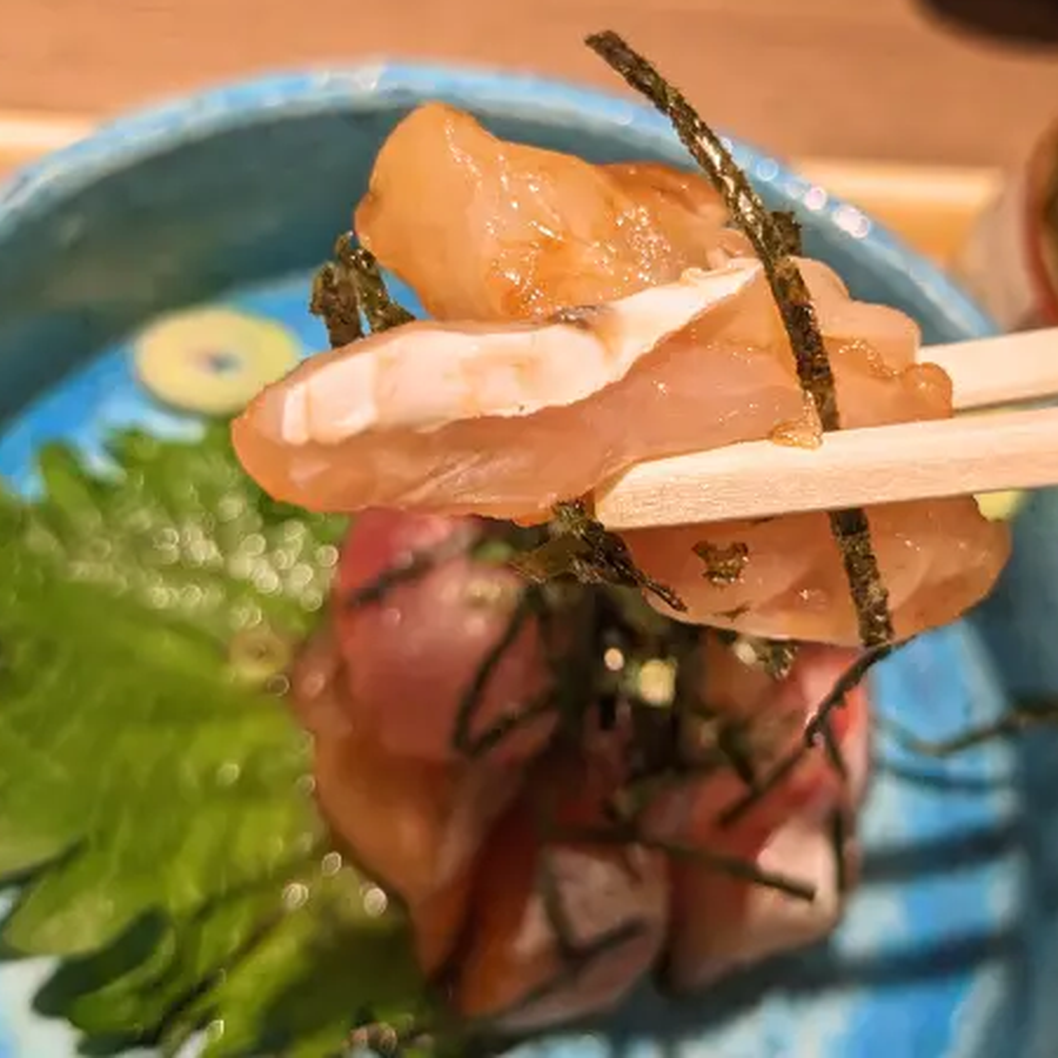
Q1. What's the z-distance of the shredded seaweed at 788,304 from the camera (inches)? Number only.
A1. 5.6

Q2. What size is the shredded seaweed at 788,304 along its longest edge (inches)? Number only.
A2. 1.8

